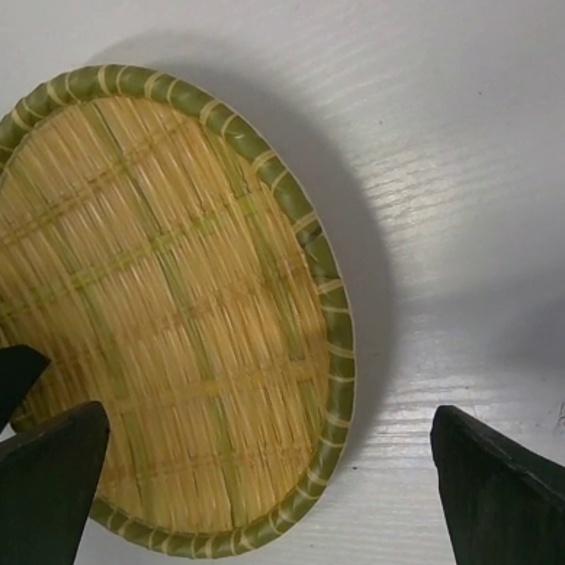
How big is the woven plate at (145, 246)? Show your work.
Physical size ≈ 16.9 cm
Edge pixels: (56, 79), (265, 542)
Apparent size = √((265 - 56)² + (542 - 79)²) = 508 px
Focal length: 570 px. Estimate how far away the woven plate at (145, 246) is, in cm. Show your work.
Depth = focal length × physical size / apparent size = 570 × 16.9 / 508 = 19.0 cm
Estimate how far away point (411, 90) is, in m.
0.15
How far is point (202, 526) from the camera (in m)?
0.22
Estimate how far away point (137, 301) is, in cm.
20.8
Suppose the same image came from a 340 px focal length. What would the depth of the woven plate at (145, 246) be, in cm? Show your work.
Depth = focal length × physical size / apparent size = 340 × 16.9 / 508 = 11.3 cm
